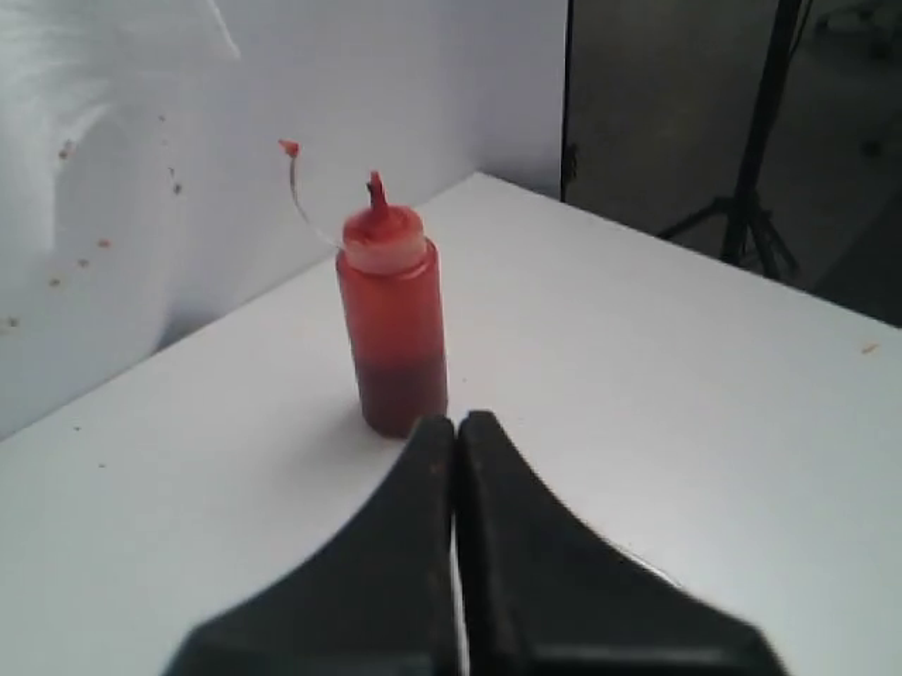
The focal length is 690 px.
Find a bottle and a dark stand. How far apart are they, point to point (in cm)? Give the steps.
Bottle: pixel (391, 330), depth ~ 43.4 cm
Dark stand: pixel (767, 128), depth ~ 137.9 cm
Gap in the image plane ~ 75.7 cm
Depth gap = 137.9 - 43.4 = 94.5 cm
Total distance = sqrt(gap in the image plane**2 + depth gap**2) = sqrt(75.7**2 + 94.5**2) = 121.1 cm
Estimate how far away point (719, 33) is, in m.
3.113
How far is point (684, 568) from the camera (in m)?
0.429
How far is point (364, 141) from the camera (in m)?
0.694
